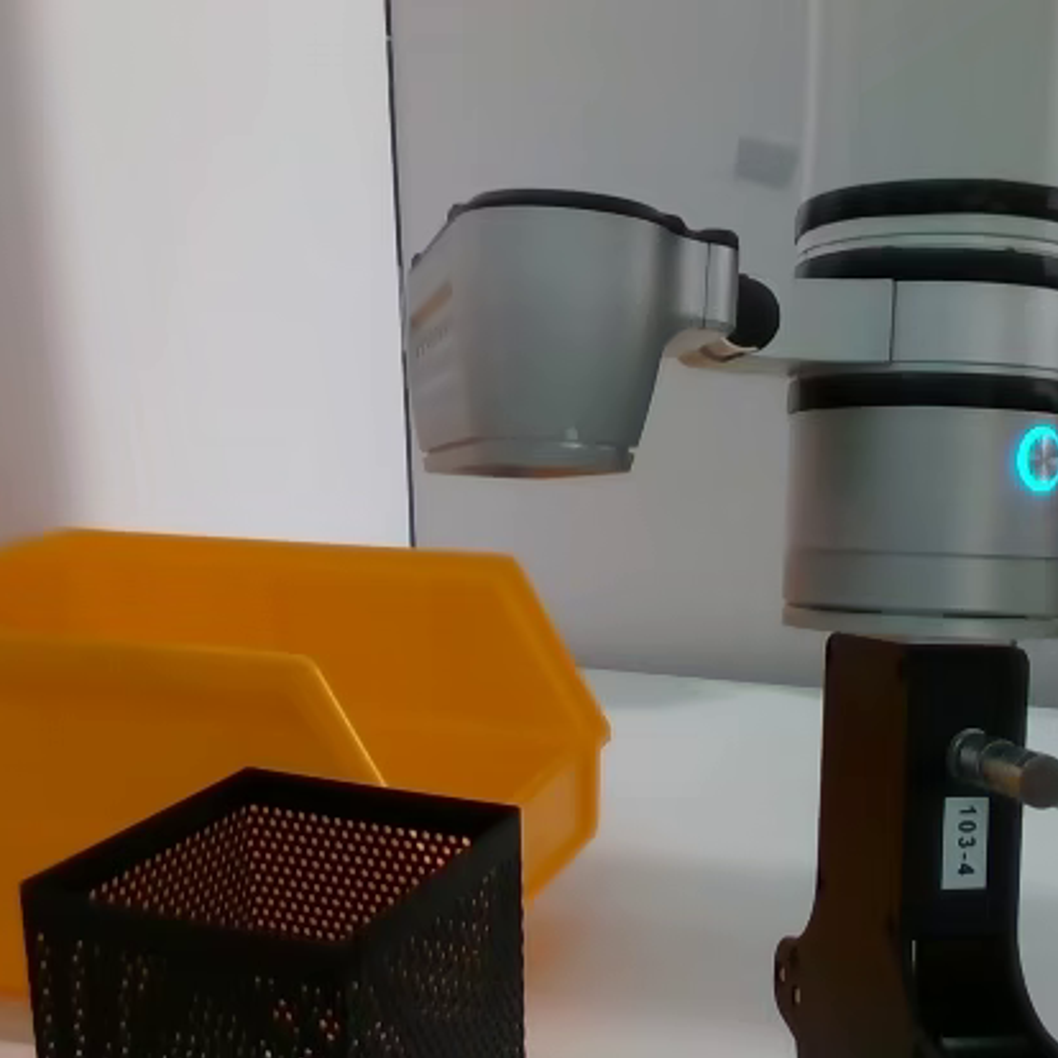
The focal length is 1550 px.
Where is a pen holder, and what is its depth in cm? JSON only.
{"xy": [274, 972], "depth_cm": 27.7}
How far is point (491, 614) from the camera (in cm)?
53.4
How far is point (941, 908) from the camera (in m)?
0.283
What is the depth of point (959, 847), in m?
0.282
